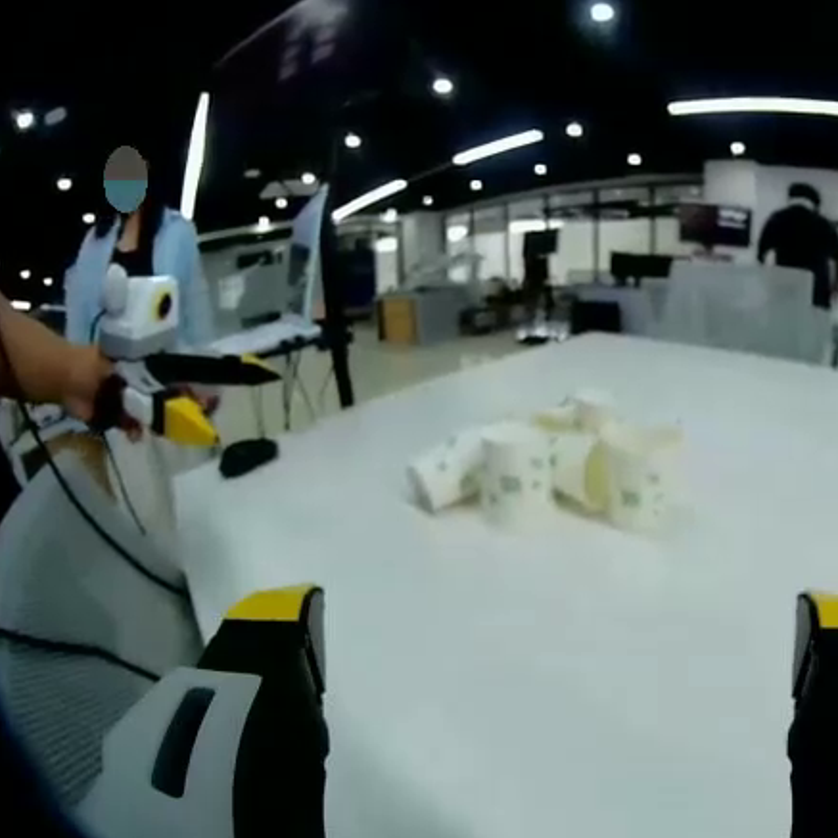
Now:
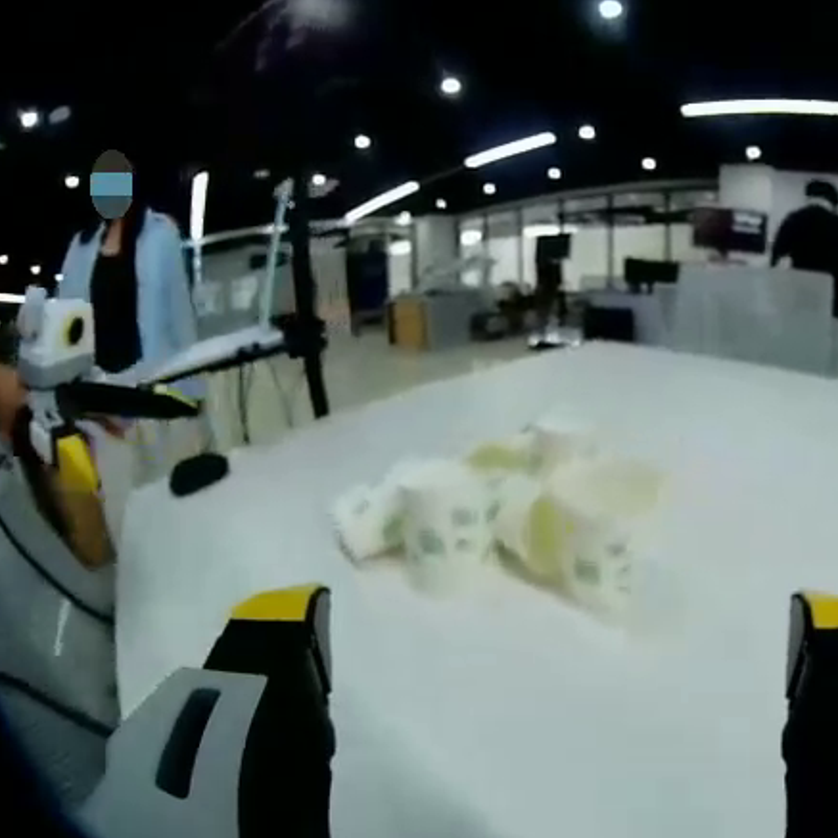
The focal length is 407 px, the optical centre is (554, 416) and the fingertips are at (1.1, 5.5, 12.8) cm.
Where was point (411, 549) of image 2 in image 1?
[489, 493]
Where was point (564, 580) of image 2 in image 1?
[610, 511]
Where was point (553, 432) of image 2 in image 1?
[591, 403]
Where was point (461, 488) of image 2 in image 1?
[530, 442]
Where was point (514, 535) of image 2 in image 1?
[572, 478]
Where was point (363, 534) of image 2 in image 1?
[444, 485]
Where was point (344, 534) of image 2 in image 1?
[426, 486]
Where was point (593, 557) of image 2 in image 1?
[635, 487]
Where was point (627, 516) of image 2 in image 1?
[660, 456]
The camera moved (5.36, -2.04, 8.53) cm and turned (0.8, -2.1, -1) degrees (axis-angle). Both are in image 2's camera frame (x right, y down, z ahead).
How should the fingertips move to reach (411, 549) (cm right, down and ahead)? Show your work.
Same point in image 1: (489, 493)
Lens distortion: too large to triangulate
Depth ≈ 25.5 cm
Right of the camera ≈ -9.8 cm
Down from the camera ≈ 9.1 cm
Offset = (right, down, depth) - fingertips = (-9.8, 9.1, 25.5) - (1.1, 5.5, 12.8) = (-10.9, 3.6, 12.7) cm
Between the fingers? no
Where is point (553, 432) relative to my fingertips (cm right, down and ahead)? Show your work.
Same point in image 1: (591, 403)
Lens distortion: small
Without the rotation = (591, 403) rotated by (-0.8, 2.1, 1) degrees = (606, 409)
Disparity in x = 606 - 553 = 53 px
Pixels from centre = 606 - 554 = 52 px
Depth = (focal length · move right - pixels from centre · move ahead) / disparity = (407 · 5.36 - 52 · 8.53) / 53 = (2181.52 - 443.56) / 53 = 1737.96 / 53 = 32.8 cm
Right of the camera = (x - centre x) · depth / focal length = (553 - 554) · 32.8 / 407 = -0.1 cm
Down from the camera = (y - centre y) · depth / focal length = (432 - 416) · 32.8 / 407 = 1.3 cm
Offset = (right, down, depth) - fingertips = (-0.1, 1.3, 32.8) - (1.1, 5.5, 12.8) = (-1.2, -4.2, 20.0) cm
Between the fingers? no
